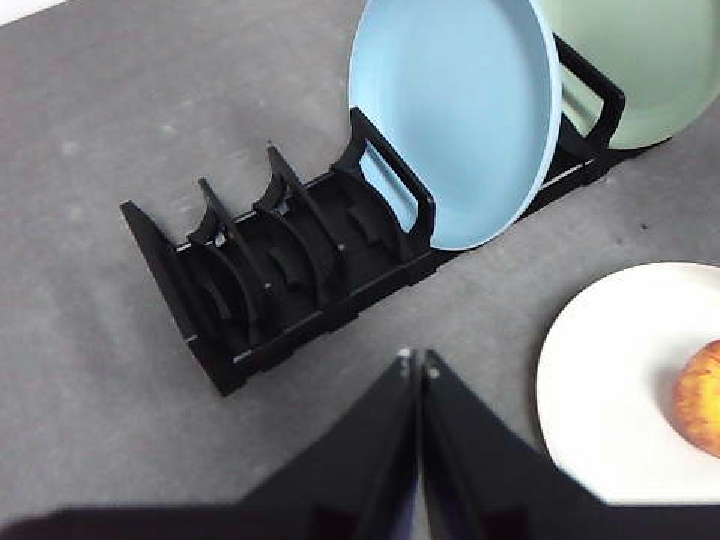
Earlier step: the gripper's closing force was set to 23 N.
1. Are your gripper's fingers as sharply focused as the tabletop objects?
No, the gripper fingers look blurrier than the objects on the table.
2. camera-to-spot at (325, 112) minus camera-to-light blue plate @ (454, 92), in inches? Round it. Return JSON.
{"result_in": 5}
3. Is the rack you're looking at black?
Yes, it's black.
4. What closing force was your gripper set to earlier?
23 N
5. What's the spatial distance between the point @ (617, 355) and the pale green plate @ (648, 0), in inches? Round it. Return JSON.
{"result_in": 10}
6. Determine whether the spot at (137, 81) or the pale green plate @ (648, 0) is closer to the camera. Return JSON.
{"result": "pale green plate @ (648, 0)"}
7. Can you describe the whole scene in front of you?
A black rack sits on a grey surface, with a light blue plate and a pale green plate at its upper right end. To the lower right is a white plate with a round red and yellow fruit on it. My dark gripper fingers reach in from the bottom edge.
